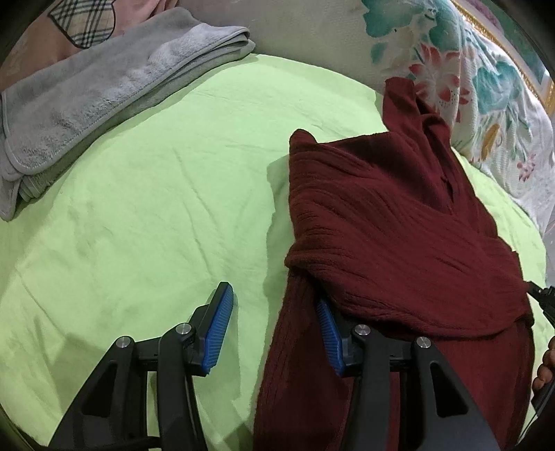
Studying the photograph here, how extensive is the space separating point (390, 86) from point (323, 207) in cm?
34.4

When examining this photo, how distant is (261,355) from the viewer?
0.324ft

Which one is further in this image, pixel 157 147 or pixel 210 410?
pixel 157 147

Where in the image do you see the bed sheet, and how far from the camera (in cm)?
[156, 207], 13.2 cm

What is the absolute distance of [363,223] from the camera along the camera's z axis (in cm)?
13.7

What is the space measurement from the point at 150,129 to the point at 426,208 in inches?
11.59

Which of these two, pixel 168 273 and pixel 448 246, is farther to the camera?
pixel 448 246

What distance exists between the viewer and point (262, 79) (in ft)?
0.857

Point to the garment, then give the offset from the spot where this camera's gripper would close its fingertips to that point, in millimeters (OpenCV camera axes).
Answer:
(398, 226), offset (100, -41, 20)

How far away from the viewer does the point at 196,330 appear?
0.077 m

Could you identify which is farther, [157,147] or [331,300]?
[157,147]

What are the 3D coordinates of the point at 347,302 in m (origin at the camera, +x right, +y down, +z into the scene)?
(0.035, 0.033, 0.095)

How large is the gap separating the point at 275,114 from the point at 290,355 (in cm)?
24.1

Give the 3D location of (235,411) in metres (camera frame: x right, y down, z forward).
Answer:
(-0.019, 0.088, 0.078)

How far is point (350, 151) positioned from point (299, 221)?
130 millimetres

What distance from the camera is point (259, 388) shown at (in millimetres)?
88

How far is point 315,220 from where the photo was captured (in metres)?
0.126

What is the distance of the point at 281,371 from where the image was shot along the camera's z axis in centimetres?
9.5

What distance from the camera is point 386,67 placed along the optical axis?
0.286 m

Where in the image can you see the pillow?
(486,86)

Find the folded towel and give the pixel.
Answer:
[86,97]
